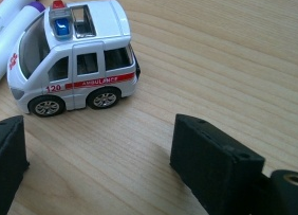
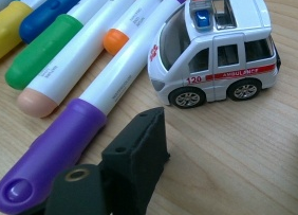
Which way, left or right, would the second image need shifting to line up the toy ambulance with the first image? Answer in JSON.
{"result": "left"}
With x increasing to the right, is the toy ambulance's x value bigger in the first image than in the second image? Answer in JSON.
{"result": "no"}
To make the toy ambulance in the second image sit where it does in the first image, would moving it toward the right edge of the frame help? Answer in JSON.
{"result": "no"}
